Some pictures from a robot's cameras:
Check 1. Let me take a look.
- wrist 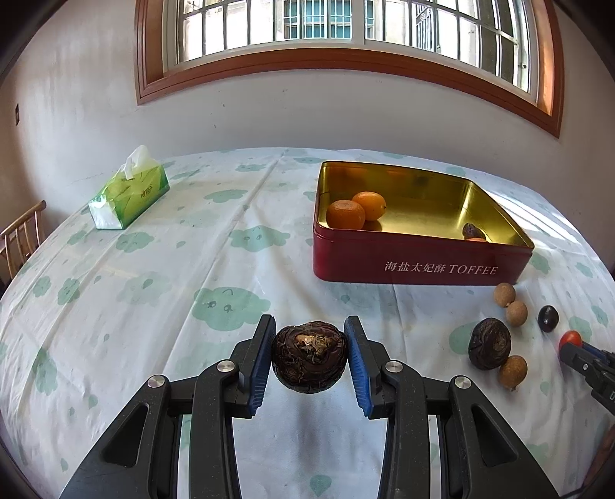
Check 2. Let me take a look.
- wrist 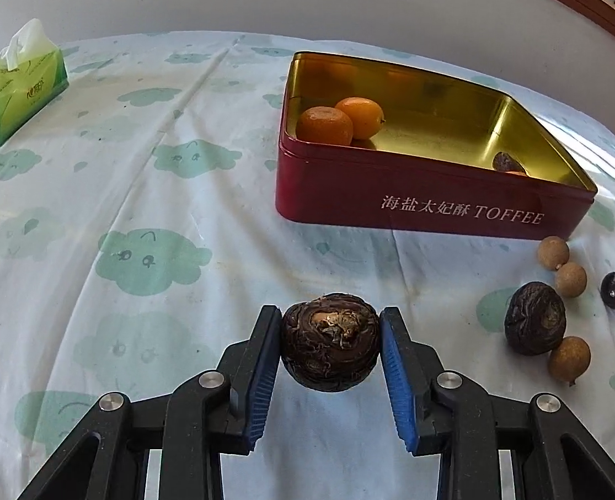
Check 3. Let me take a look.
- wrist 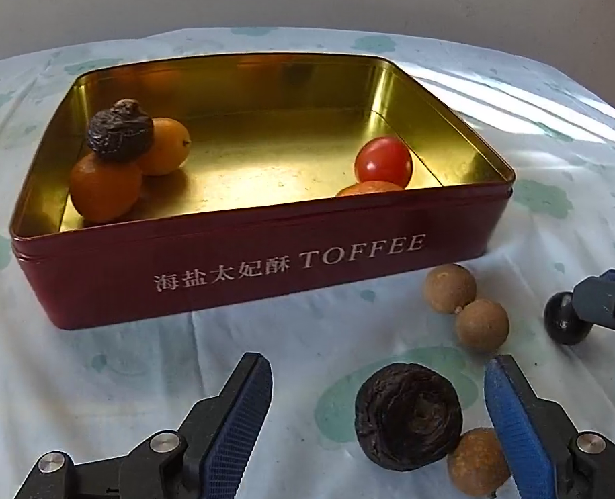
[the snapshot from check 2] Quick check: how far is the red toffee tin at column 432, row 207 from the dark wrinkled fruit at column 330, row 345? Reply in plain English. About 117 mm.
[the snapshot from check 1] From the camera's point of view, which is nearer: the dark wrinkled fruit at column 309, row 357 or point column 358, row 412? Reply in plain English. I'd say the dark wrinkled fruit at column 309, row 357.
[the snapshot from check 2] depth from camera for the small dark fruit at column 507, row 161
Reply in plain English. It's 234 mm away.
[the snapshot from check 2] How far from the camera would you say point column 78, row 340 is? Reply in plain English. The depth is 129 mm.
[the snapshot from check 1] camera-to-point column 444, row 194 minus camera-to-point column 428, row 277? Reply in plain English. Depth difference is 121 mm.
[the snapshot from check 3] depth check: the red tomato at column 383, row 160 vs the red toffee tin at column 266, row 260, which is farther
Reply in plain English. The red tomato lies farther out.
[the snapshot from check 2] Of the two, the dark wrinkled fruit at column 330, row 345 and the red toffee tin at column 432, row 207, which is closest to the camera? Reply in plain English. The dark wrinkled fruit, it seems.
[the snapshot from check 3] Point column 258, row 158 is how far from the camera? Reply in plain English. The camera is 263 mm from point column 258, row 158.
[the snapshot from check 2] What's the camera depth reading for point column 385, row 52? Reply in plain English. The camera is 461 mm from point column 385, row 52.
